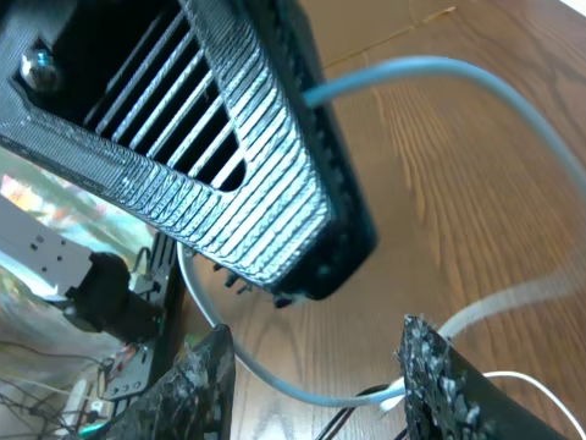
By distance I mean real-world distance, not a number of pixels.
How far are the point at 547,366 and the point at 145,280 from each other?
0.559 meters

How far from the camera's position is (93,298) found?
0.495 meters

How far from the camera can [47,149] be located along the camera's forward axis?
2.96 inches

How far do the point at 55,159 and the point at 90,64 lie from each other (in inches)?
0.76

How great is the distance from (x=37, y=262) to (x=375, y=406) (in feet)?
1.282

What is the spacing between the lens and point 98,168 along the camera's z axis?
71mm

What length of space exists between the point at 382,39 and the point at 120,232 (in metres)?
0.941

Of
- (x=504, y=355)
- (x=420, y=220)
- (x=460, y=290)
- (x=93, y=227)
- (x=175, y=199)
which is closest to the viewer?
(x=175, y=199)

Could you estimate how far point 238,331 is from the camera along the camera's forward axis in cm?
53.1

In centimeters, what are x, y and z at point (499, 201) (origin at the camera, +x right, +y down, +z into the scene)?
(25.3, -2.3, 47.4)

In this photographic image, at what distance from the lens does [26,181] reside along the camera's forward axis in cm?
110.4

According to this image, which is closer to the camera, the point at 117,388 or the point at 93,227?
the point at 117,388

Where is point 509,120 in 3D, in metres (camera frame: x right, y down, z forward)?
(0.308, -0.141, 0.548)

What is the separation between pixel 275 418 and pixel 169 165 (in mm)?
430

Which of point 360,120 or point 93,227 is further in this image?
point 93,227

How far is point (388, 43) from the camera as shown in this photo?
83.6cm

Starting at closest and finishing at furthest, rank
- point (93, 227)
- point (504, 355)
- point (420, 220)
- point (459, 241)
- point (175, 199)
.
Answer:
1. point (175, 199)
2. point (504, 355)
3. point (459, 241)
4. point (420, 220)
5. point (93, 227)

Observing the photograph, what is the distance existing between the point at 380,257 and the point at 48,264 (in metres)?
0.388

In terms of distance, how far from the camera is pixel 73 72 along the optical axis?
7.6 centimetres

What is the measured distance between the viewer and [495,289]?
410 millimetres

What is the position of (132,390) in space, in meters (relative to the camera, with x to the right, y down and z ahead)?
(-0.207, 0.220, 0.519)

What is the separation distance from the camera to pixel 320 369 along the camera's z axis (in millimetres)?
444

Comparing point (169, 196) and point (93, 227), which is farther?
point (93, 227)
